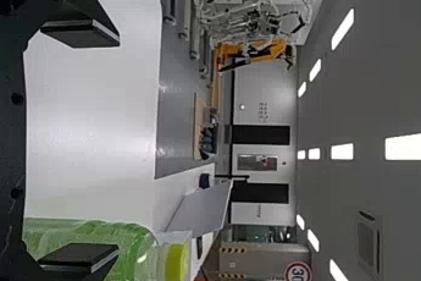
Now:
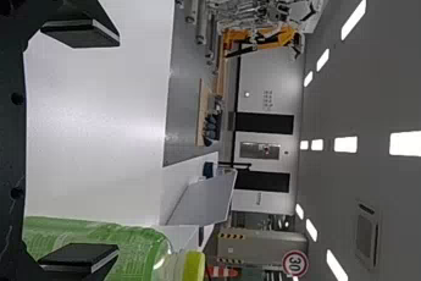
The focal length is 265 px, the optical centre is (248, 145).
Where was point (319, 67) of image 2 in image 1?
[312, 77]
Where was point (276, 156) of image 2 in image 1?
[274, 168]
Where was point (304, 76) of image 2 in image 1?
[298, 86]
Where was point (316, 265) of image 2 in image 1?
[320, 276]
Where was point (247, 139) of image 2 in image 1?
[244, 152]
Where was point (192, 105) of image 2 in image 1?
[187, 119]
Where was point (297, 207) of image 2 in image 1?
[297, 217]
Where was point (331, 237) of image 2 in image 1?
[333, 246]
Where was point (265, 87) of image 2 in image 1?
[260, 99]
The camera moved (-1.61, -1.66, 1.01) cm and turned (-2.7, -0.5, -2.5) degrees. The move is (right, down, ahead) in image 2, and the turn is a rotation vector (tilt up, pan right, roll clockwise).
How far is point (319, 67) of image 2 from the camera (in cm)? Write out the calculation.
Match in image 1: (312, 77)
Lens distortion: small
Corrected for the turn = (312, 77) rotated by (2.7, 0.5, 2.5) degrees = (319, 66)
Shift in y = 66 − 67 = -1 px, too small to triangulate
Estimated depth ≈ 767.0 cm
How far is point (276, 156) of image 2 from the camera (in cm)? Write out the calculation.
Match in image 1: (274, 168)
Lens distortion: small
Corrected for the turn = (274, 168) rotated by (2.7, 0.5, 2.5) degrees = (275, 157)
Shift in x = 275 − 276 = -1 px, too small to triangulate
Estimated depth ≈ 984.4 cm
